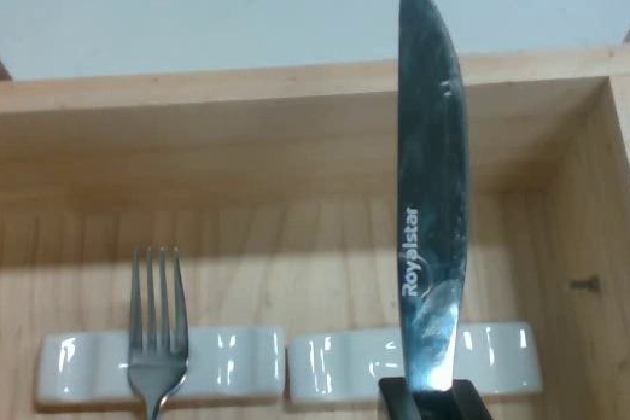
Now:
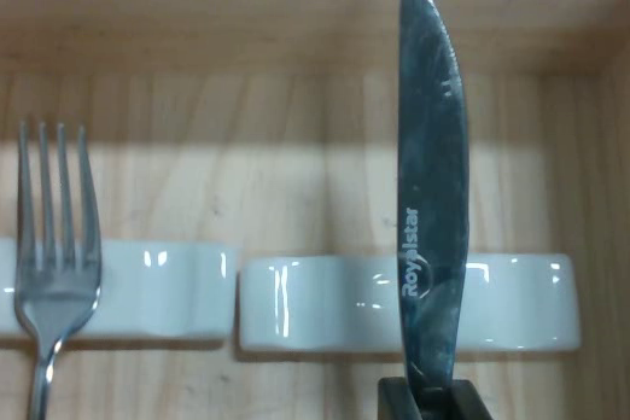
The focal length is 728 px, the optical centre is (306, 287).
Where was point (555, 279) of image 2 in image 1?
[521, 340]
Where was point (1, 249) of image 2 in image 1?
[118, 338]
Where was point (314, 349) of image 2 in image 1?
[344, 400]
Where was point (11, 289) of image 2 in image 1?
[125, 365]
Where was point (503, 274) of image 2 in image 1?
[482, 339]
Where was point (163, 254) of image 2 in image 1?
[232, 336]
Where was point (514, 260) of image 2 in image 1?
[490, 328]
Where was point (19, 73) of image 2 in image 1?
[123, 213]
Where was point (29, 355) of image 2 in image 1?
[137, 414]
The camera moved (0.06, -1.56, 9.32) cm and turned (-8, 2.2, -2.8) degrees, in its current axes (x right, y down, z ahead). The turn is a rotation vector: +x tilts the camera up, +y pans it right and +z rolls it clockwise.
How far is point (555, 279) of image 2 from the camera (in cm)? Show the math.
In image 1: (521, 340)
Lens distortion: small
Corrected for the turn = (521, 340) rotated by (8, -2.2, 2.8) degrees = (490, 248)
Parallax in x = 490 - 555 = -65 px
Pixels from centre = 490 - 306 = 184 px
Depth = (focal length * move right - pixels from centre * move ahead) / parallax = (728 * 0.06 - 184 * 9.32) / (-65) = (43.68 - 1714.88) / (-65) = -1671.2 / (-65) = 25.7 cm
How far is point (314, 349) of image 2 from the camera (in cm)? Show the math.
In image 1: (344, 400)
Lens distortion: small
Corrected for the turn = (344, 400) rotated by (8, -2.2, 2.8) degrees = (313, 298)
Parallax in y = 298 - 349 = -51 px
Pixels from centre = 298 - 287 = 11 px
Depth = (focal length * move down - pixels from centre * move ahead) / parallax = (728 * (-1.56) - 11 * 9.32) / (-51) = (-1135.68 - 102.52) / (-51) = -1238.2 / (-51) = 24.3 cm
